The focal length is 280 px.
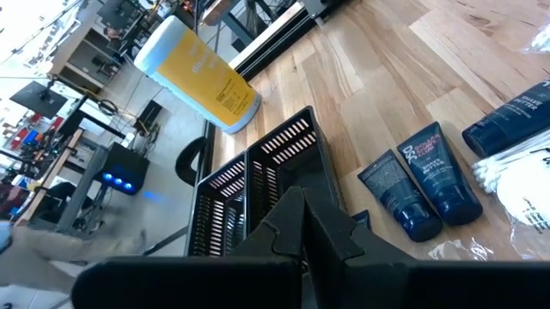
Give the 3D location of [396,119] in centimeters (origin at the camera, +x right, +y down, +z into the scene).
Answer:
(13.7, -4.3, 31.8)

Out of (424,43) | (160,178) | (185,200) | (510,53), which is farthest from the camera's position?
(160,178)

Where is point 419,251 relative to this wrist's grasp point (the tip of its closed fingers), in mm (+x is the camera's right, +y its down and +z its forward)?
(112, 62, 127)

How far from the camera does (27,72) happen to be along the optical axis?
13.552 feet

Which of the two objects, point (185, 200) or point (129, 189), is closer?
point (185, 200)

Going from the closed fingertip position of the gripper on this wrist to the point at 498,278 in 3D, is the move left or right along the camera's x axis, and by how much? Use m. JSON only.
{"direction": "right", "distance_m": 0.017}

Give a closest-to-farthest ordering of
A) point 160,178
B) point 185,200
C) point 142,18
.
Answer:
point 185,200
point 160,178
point 142,18

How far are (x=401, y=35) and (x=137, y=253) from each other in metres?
2.893

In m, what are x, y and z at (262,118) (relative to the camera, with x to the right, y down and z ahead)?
(-0.027, -0.074, 0.526)

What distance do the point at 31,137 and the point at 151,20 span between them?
2760mm

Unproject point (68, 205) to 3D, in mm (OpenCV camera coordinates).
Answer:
(-2363, 548, 3118)

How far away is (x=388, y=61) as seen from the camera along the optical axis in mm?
374

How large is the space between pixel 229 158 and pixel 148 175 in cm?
336.4

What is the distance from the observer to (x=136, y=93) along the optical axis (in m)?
5.073

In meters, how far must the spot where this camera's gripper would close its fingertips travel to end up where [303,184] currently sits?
0.261

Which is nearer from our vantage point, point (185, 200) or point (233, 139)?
point (233, 139)

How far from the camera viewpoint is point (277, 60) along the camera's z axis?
606 mm

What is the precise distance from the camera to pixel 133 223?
10.045 ft

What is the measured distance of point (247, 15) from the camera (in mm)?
1908

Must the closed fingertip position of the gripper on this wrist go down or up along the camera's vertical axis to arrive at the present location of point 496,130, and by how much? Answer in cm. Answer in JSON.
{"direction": "up", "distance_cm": 4.1}

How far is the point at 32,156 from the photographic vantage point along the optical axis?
335.9 centimetres

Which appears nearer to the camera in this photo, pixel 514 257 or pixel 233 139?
pixel 514 257

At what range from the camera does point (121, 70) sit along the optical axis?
16.659ft

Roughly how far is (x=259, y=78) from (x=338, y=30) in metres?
0.200

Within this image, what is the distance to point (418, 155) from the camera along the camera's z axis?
26.2cm

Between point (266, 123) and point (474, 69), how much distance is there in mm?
317

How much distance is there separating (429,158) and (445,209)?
5.2 centimetres
